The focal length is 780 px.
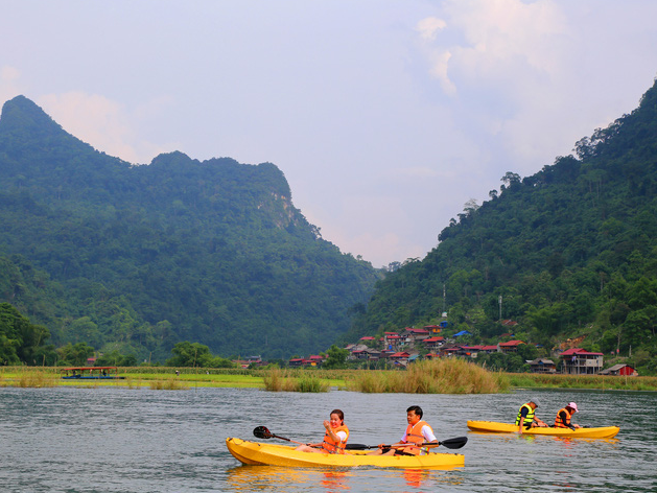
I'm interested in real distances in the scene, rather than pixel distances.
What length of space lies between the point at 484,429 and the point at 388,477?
39.8 feet

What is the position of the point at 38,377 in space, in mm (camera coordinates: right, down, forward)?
(-22927, 10364, 61819)

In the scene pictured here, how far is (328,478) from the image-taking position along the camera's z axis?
2057 centimetres

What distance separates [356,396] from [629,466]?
34.6m

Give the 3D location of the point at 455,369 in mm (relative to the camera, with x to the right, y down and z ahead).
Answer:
(9243, 8915, 56811)

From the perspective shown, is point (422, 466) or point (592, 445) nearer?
point (422, 466)

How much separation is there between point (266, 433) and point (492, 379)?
40.2 meters

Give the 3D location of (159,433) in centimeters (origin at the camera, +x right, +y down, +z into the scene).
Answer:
(-654, 725, 3025)

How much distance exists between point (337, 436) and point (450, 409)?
23598mm

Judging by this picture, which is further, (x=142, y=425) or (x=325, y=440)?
(x=142, y=425)

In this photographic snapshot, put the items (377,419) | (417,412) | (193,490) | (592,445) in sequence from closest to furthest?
(193,490) < (417,412) < (592,445) < (377,419)

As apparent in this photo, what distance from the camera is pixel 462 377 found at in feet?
189

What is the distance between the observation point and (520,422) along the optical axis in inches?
1254

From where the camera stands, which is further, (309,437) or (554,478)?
(309,437)

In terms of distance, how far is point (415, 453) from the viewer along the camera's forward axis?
22.2 meters

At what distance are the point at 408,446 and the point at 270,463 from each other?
3.92m

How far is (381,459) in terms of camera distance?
2179 centimetres

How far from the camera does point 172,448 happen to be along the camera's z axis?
26225mm

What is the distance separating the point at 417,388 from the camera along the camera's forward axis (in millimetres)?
58214

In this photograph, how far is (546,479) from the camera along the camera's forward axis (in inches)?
830

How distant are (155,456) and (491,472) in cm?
1013

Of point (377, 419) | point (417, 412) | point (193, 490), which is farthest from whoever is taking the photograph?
point (377, 419)

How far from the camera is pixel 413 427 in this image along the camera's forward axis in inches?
883
